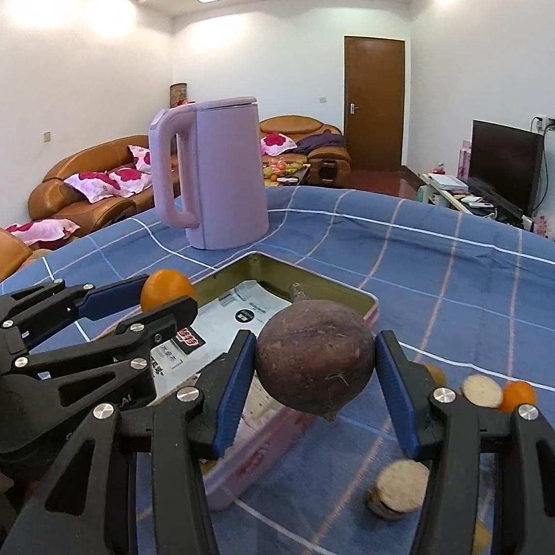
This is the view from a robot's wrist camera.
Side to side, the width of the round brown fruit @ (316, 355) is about 0.045 m.
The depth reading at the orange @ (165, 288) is 0.161 m.
